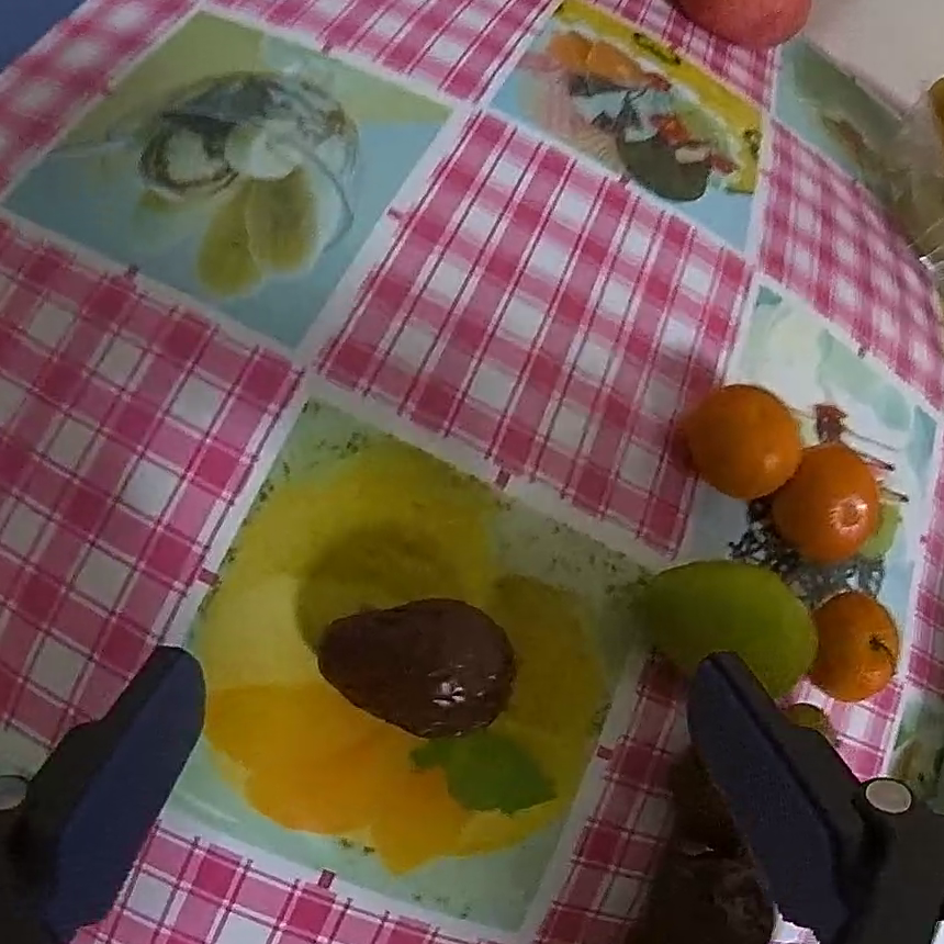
In camera coordinates, the dark round fruit near (418, 665) has a depth of 0.14 m.
To fit around the dark round fruit near (418, 665), the fingers should spread 0.04 m.
